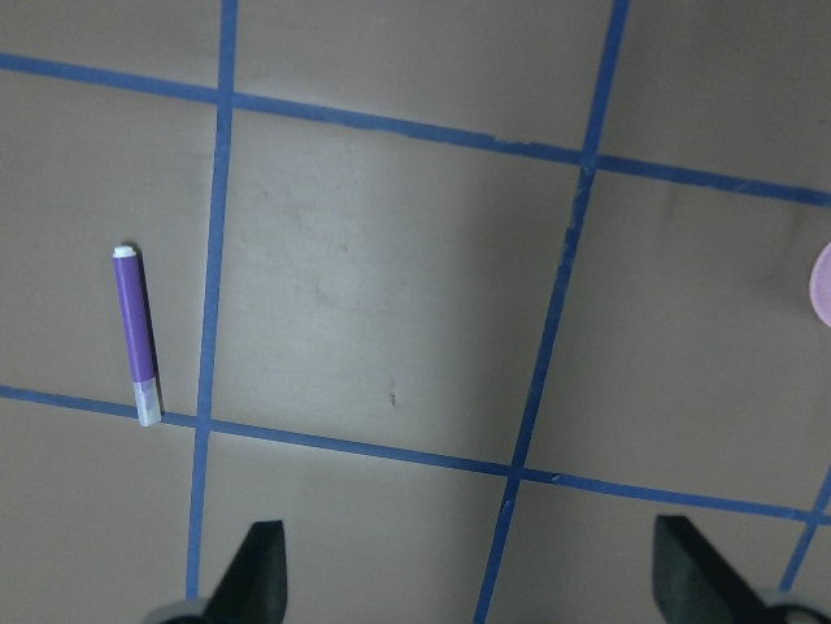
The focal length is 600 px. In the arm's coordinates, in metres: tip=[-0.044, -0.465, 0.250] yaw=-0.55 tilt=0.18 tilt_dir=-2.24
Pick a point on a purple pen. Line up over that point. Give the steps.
Purple pen: at (125, 260)
Spot straight below the gripper: (446, 285)
Error right in the picture ≈ -0.218 m
Error up in the picture ≈ 0.025 m
Picture right, in the arm's axes = (cos(yaw), sin(yaw)) = (cos(-0.55), sin(-0.55)) = (0.853, -0.523)
Picture up, in the arm's axes = (-sin(yaw), cos(yaw)) = (0.523, 0.853)
Move = error right * picture right + error up * picture up = -0.218 * (0.853, -0.523) + 0.025 * (0.523, 0.853) = (-0.173, 0.135) m
Target = tip + move = (-0.044, -0.465) + (-0.173, 0.135) = (-0.217, -0.330) m
Distance to move = sqrt((-0.173)^2 + 0.135^2) = 0.219 m
Lined up already (within 0.02 m)? 0.219 >= 0.02, so no
